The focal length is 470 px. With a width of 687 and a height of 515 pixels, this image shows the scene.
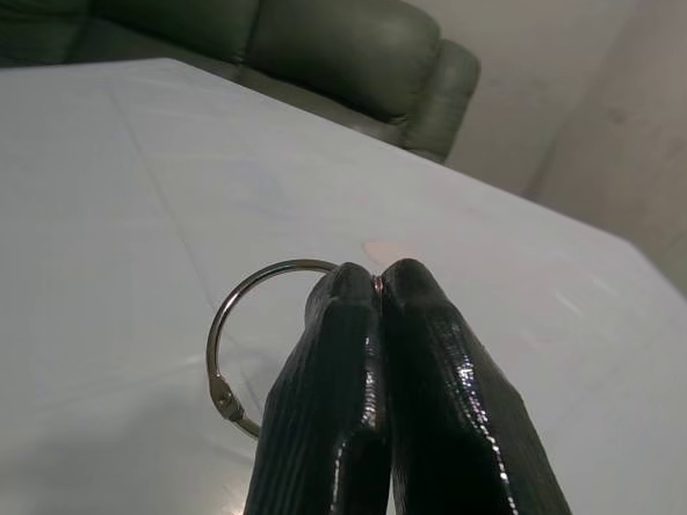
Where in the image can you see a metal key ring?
[212,347]

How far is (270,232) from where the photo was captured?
33.9cm

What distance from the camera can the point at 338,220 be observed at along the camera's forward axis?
1.321 ft

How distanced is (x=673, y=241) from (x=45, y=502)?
3.556ft

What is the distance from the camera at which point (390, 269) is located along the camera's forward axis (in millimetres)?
101

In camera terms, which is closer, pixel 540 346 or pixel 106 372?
pixel 106 372

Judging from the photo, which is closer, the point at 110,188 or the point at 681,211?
the point at 110,188

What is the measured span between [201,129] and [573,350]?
396mm

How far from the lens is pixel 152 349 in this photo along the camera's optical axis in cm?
20.0

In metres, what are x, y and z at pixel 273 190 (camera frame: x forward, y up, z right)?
(0.410, 0.058, -0.061)

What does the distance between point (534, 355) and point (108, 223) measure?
0.936ft

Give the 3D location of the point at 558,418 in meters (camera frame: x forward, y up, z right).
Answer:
(0.268, -0.091, 0.121)

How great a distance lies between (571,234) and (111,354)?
0.647 meters

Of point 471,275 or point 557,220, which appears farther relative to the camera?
point 557,220

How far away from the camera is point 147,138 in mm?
408

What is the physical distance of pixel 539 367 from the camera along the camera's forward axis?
1.023 feet

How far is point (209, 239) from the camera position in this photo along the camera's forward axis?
11.71 inches

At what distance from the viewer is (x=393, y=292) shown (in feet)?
0.281
